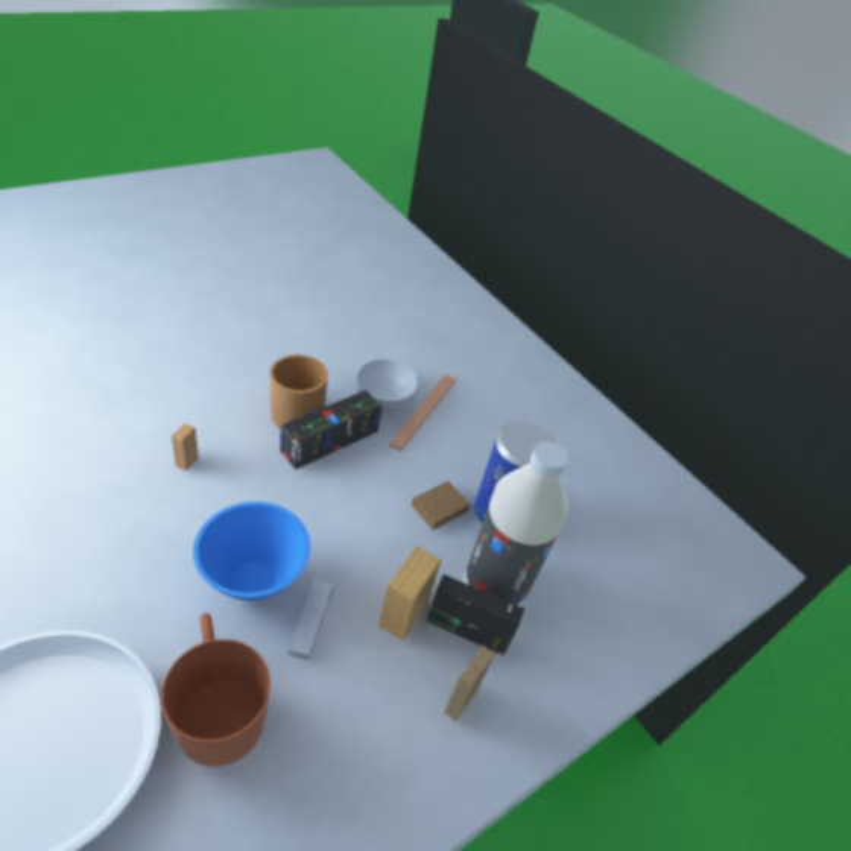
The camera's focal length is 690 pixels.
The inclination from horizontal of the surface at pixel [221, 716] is 0°.
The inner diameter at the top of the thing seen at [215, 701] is 8.0 centimetres.
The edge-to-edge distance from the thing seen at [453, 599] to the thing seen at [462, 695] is 4.1 centimetres.
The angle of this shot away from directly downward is 46°.
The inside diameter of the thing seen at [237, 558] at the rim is 9.9 centimetres.
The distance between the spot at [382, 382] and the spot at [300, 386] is 11.3 centimetres.
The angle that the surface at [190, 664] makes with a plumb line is 4°.
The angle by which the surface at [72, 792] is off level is 0°.
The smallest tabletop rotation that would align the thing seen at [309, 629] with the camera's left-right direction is 78°.
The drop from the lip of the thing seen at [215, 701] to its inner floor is 6.4 centimetres.
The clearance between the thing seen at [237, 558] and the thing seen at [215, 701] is 2.1 centimetres.
